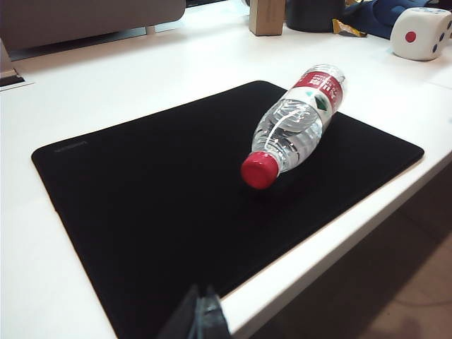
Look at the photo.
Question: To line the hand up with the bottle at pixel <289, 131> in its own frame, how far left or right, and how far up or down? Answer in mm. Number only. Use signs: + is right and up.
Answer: (62, -36)

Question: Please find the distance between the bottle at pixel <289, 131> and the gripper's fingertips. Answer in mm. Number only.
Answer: 233

